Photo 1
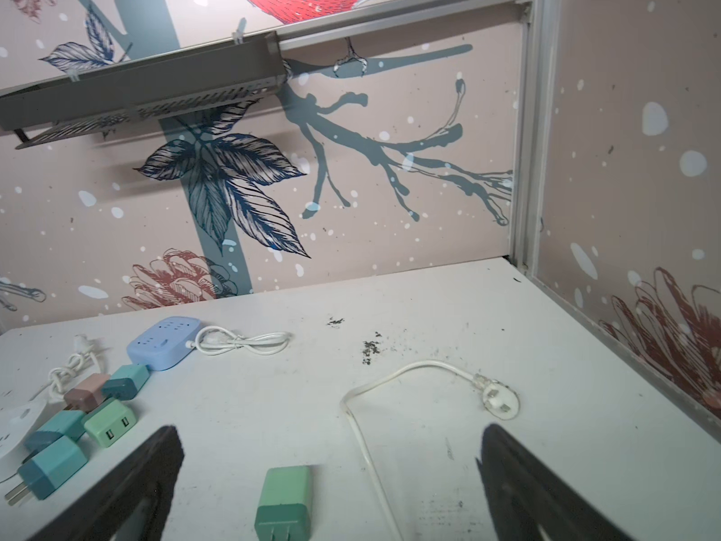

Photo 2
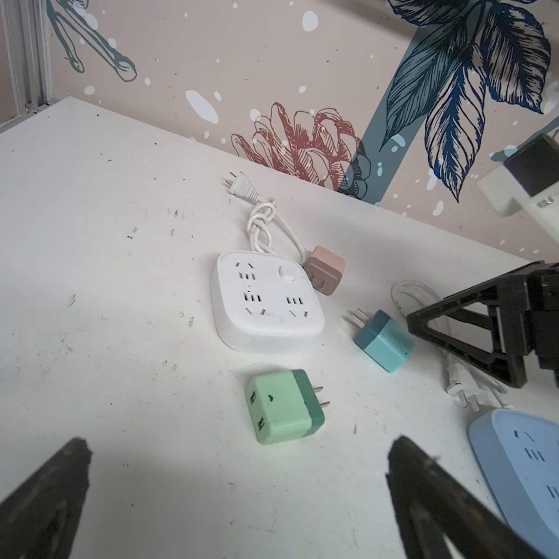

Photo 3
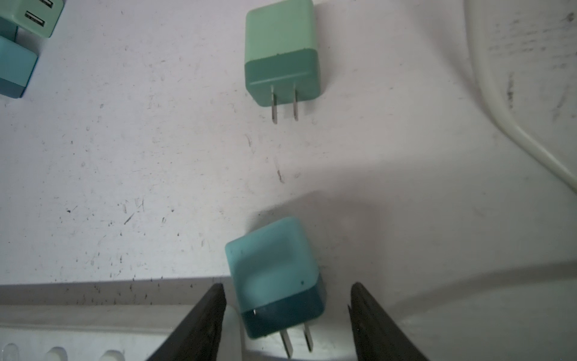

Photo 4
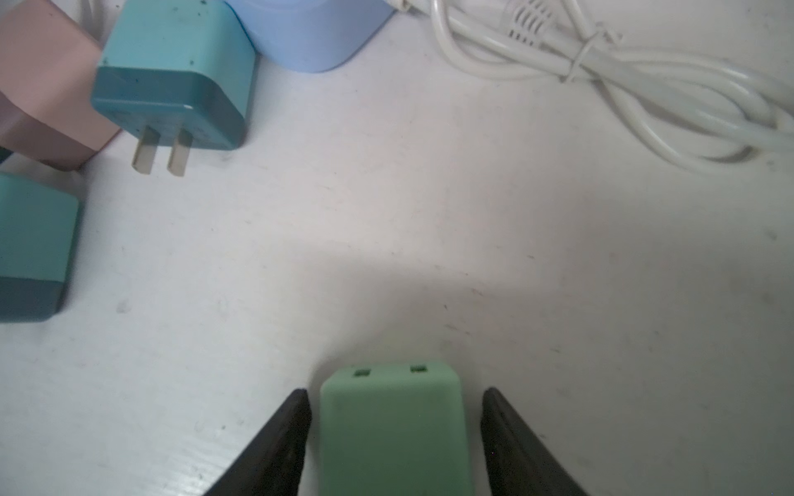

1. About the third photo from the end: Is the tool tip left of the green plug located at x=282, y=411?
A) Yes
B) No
A) Yes
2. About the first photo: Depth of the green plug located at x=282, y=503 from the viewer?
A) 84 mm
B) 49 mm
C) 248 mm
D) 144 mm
C) 248 mm
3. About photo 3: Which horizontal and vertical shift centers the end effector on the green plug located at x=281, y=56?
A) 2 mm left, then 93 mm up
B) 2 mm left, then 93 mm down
A) 2 mm left, then 93 mm up
